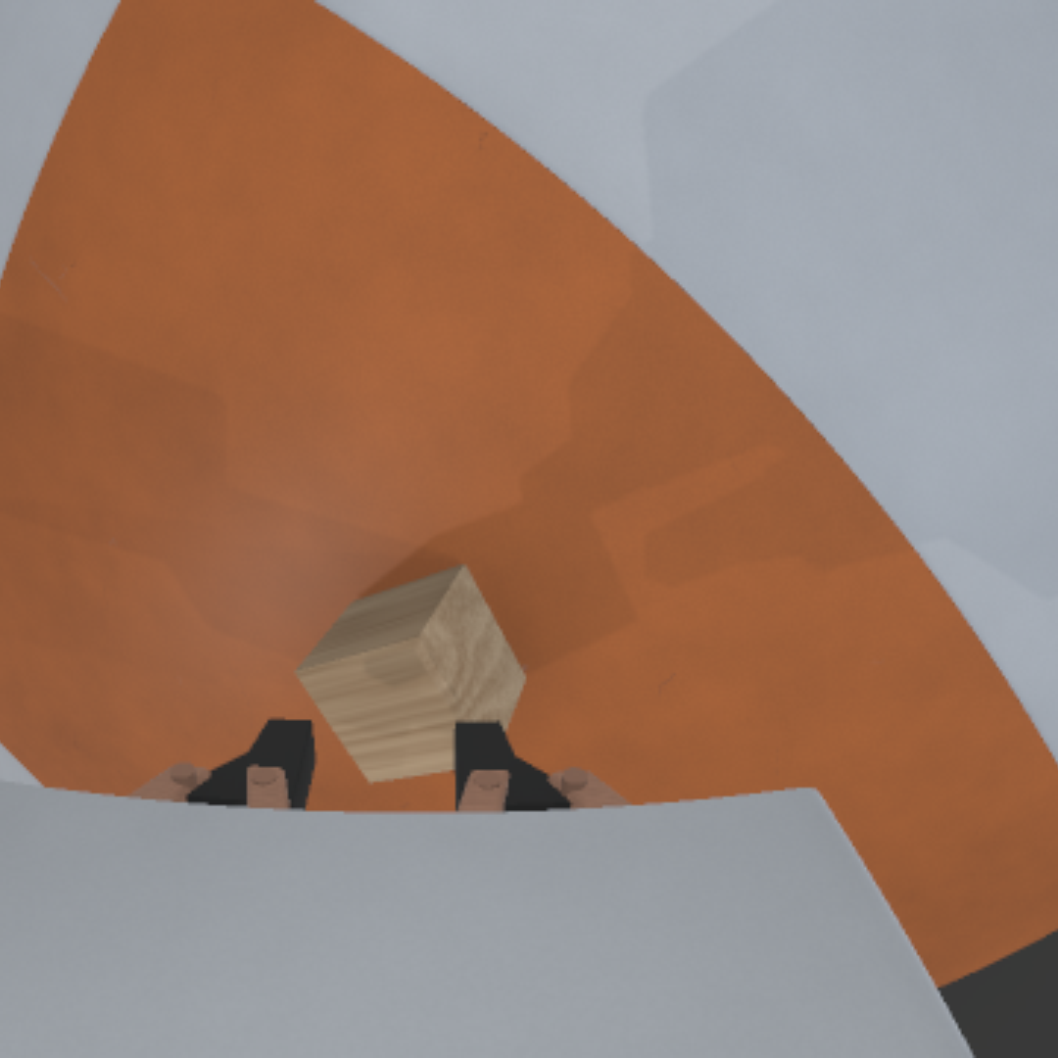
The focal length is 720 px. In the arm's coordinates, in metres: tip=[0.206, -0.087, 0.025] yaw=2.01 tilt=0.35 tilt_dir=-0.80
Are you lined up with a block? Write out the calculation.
Block: at (412, 674)
Spot straight below the gripper: (403, 710)
Error right in the image ≈ 0.003 m
Error up in the image ≈ 0.011 m
Image right, in the arm's axes = (cos(yaw), sin(yaw)) = (cos(2.01), sin(2.01)) = (-0.425, 0.905)
Image up, in the arm's axes = (-sin(yaw), cos(yaw)) = (-0.905, -0.425)
Move = error right × image right + error up × image up = 0.003 × (-0.425, 0.905) + 0.011 × (-0.905, -0.425) = (-0.011, -0.002) m
New position = tip + move = (0.206, -0.087) + (-0.011, -0.002) = (0.195, -0.089) m
Distance to move = √((-0.011)² + (-0.002)²) = 0.011 m
Lined up (within 0.02 m)? 0.011 < 0.02, so yes
